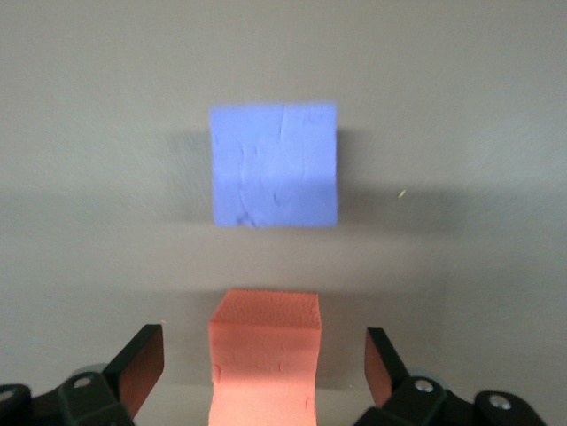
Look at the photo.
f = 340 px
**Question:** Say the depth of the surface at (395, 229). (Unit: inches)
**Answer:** 8.9 in.

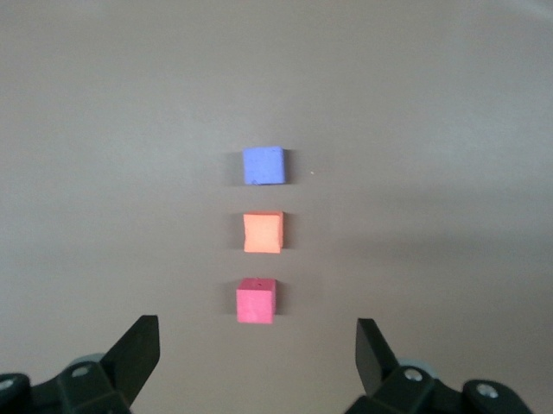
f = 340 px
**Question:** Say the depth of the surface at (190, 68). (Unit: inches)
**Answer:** 23.0 in.

